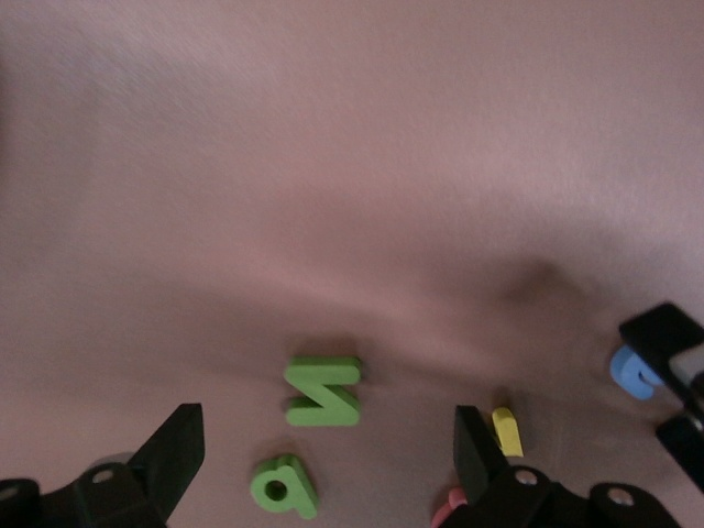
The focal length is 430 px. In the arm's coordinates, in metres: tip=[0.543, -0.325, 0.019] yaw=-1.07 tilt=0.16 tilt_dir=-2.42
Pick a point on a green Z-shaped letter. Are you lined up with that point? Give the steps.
Green Z-shaped letter: pixel (328, 406)
Where the gripper would land: (329, 402)
Gap right in the image ≈ -0.001 m
Gap up in the image ≈ -0.002 m
Image right, in the arm's axes = (cos(yaw), sin(yaw)) = (cos(-1.07), sin(-1.07)) = (0.480, -0.877)
Image up, in the arm's axes = (-sin(yaw), cos(yaw)) = (0.877, 0.480)
Move = gap right · image right + gap up · image up = -0.001 · (0.480, -0.877) + (-0.002) · (0.877, 0.480) = (-0.002, 0.000) m
Goal = tip + move = (0.543, -0.325) + (-0.002, 0.000) = (0.541, -0.325) m
Distance to move = √((-0.002)² + 0.000²) = 0.002 m
Lined up (within 0.02 m)? 0.002 < 0.02, so yes
